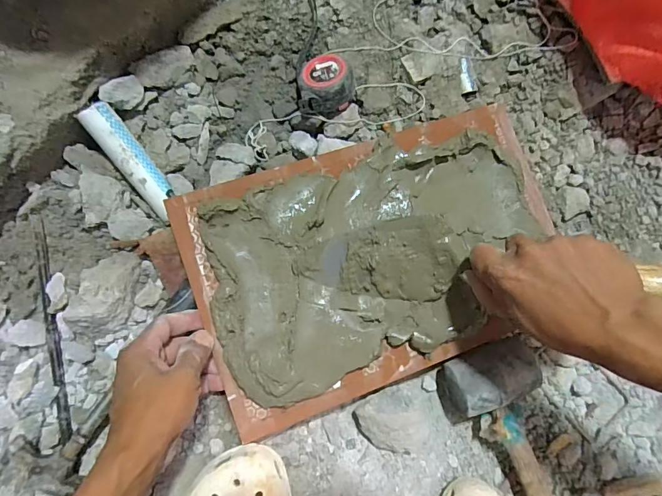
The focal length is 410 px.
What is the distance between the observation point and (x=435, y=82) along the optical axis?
1.611 feet

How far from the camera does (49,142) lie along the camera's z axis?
39.8cm

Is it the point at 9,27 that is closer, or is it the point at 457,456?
the point at 9,27

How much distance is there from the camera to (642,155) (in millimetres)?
493

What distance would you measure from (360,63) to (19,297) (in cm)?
44.2

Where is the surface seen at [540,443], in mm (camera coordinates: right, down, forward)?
(242, 227, 480)

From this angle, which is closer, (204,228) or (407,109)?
(204,228)

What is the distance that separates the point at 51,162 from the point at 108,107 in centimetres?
8.0

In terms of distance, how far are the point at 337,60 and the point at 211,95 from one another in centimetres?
14.6

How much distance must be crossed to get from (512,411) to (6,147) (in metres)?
0.551

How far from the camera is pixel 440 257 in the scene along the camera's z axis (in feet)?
1.305

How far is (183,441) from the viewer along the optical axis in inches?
16.50

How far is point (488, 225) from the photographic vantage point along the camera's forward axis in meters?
0.458

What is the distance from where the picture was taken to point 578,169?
502mm

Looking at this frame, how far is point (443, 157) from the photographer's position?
1.500 feet

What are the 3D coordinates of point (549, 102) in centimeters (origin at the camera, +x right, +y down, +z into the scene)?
(26.3, -17.5, 49.7)

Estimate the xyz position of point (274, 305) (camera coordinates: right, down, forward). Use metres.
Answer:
(-0.057, 0.057, 0.414)

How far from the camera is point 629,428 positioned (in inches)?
18.86

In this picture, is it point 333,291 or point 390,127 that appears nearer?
point 333,291

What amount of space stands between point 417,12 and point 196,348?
0.445m

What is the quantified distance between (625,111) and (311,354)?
46.3 cm
